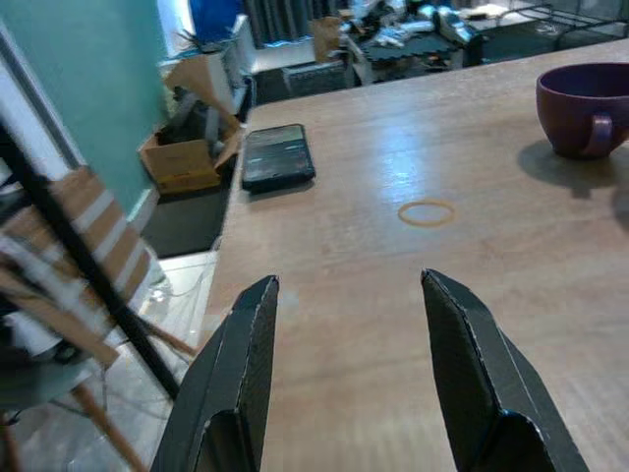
**Question:** distance the purple cup at x=589, y=122 and the spot at x=220, y=308
Roughly is fine.
**Answer:** Approx. 13 inches

**Question:** How far is the spot at x=375, y=239 to the spot at x=516, y=247? Roughly is fine.
**Answer:** Approx. 4 inches

**Question:** Is the purple cup at x=589, y=122 at less than 30 inches from the camera?
**Answer:** Yes

